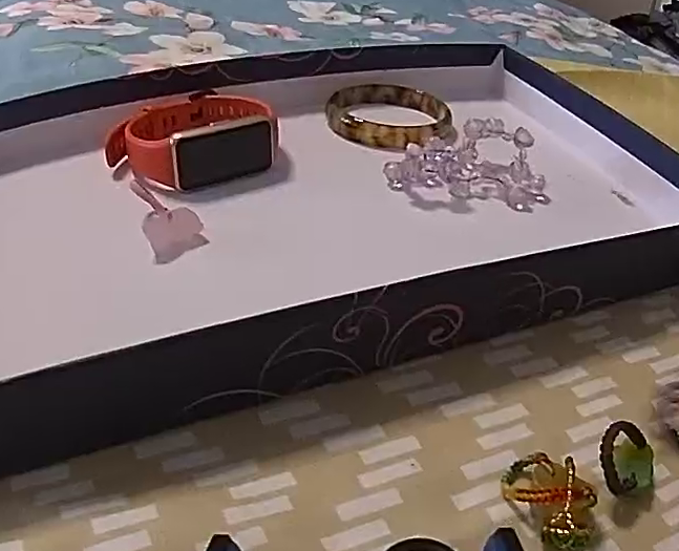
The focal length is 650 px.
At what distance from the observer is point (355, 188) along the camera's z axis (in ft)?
0.865

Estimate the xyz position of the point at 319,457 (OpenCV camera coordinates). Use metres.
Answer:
(-0.005, 0.046, 0.159)

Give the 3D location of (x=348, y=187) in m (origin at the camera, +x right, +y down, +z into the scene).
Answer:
(0.004, -0.036, 0.263)

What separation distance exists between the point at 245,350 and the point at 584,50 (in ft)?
2.636

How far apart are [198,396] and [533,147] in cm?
22.6

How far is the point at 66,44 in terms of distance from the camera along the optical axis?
1.777ft

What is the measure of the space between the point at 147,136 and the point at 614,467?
230 millimetres

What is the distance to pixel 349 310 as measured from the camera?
0.532ft

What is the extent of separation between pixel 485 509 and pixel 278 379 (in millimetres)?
63

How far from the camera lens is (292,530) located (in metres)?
0.140

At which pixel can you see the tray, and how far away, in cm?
(627, 149), 28.8 cm

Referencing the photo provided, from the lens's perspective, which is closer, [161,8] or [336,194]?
[336,194]

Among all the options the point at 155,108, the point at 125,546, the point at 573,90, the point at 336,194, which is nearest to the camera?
the point at 125,546

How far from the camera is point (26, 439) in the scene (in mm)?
141

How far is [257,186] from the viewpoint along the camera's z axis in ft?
0.851

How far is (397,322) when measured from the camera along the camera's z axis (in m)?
0.173

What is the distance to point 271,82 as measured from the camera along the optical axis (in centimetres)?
31.2

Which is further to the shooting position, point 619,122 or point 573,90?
point 573,90
